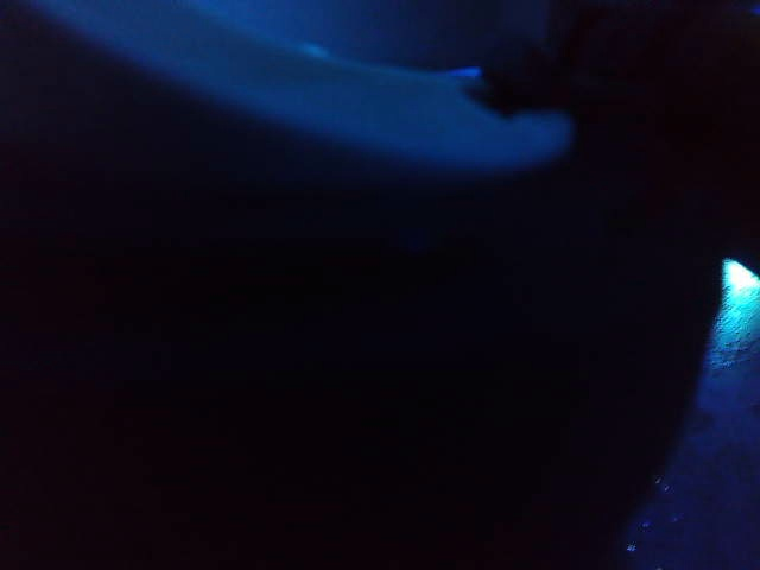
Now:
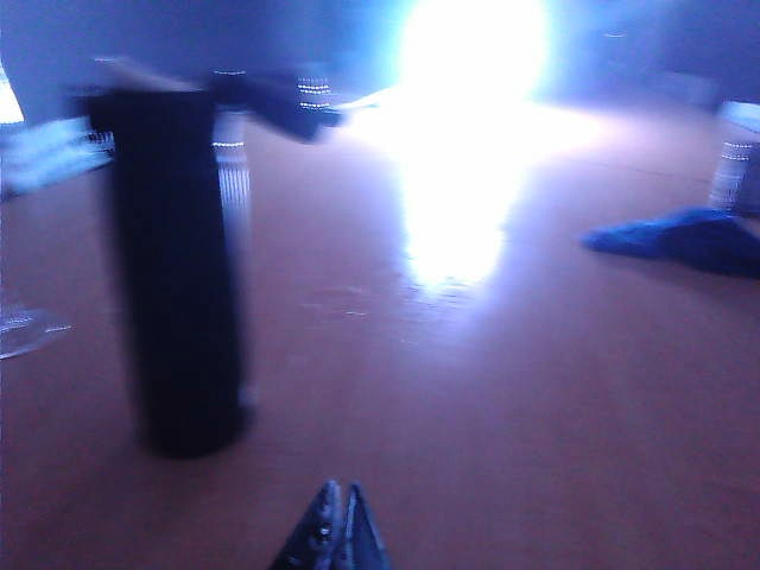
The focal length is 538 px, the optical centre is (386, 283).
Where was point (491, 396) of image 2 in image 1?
out of view
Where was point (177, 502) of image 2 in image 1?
out of view
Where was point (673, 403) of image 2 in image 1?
out of view
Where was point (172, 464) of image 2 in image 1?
out of view
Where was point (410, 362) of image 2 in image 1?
out of view
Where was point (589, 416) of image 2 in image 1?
out of view
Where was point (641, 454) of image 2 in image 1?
out of view
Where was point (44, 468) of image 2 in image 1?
out of view
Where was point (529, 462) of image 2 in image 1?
out of view
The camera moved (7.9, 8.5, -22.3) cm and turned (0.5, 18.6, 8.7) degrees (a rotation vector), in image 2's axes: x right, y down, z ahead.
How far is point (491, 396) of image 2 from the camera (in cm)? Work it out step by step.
Same point in image 1: out of view, so can't triangulate
Depth ≈ 36.7 cm
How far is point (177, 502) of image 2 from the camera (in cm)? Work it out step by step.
Same point in image 1: out of view, so can't triangulate
Depth ≈ 29.0 cm
